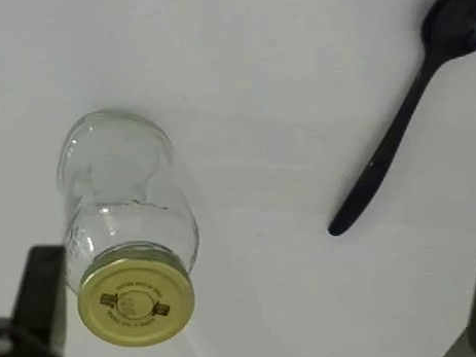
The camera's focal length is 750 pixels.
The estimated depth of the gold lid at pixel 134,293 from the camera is 16 inches.
